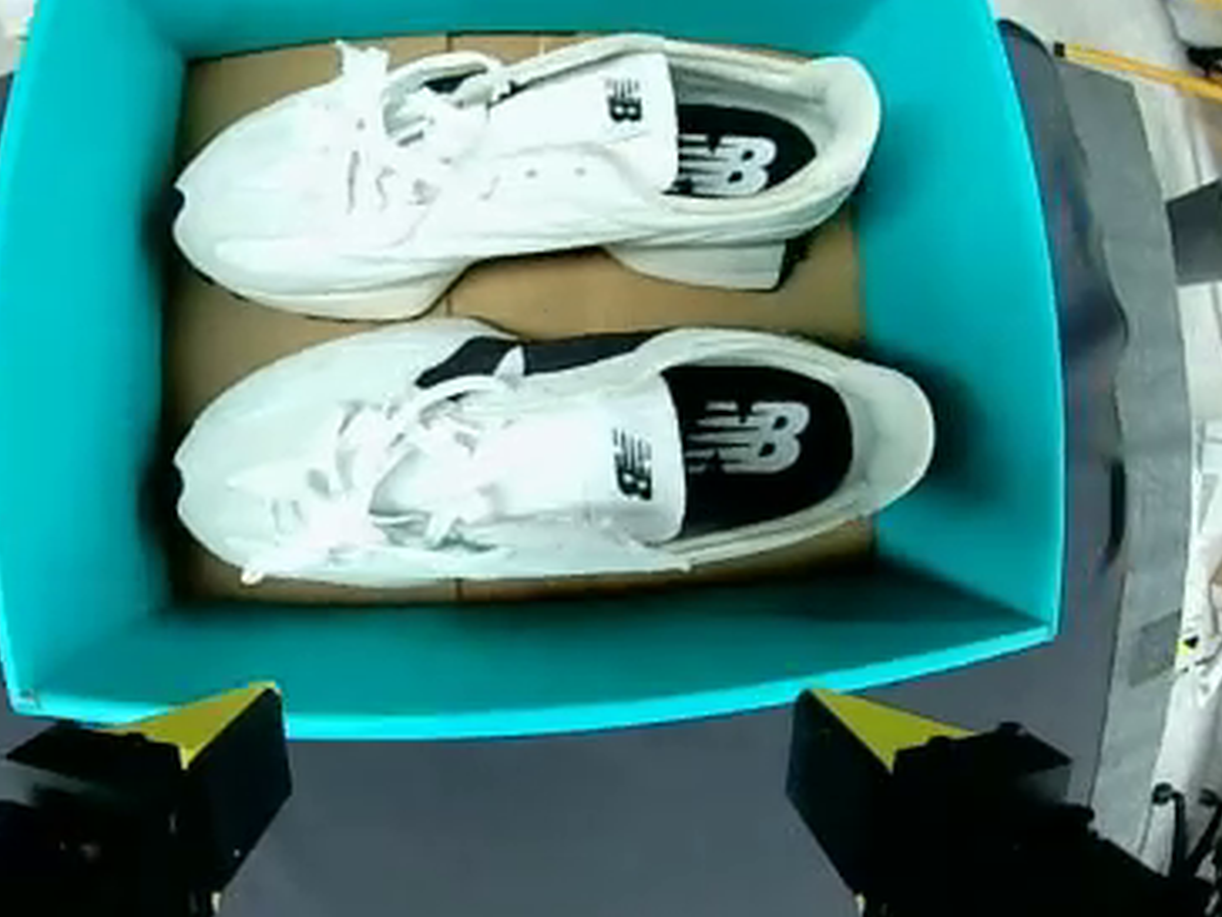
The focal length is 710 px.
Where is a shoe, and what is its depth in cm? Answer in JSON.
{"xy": [434, 451], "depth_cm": 23.1}
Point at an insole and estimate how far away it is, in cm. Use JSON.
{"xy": [770, 438], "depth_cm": 27.7}
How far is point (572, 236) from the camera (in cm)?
24.8
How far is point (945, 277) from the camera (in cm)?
26.1
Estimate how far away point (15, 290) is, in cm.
18.7
